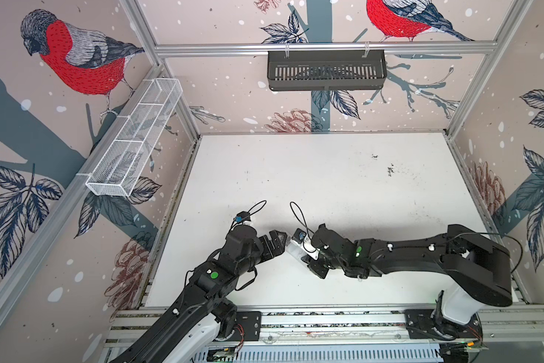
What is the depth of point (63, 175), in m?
0.643
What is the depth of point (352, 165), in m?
1.124
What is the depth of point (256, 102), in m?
1.177
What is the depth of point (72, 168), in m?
0.662
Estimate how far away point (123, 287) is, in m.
0.810
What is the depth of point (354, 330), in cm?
74.0
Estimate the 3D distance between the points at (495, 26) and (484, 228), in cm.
69.8
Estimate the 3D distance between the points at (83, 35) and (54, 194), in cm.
41.2
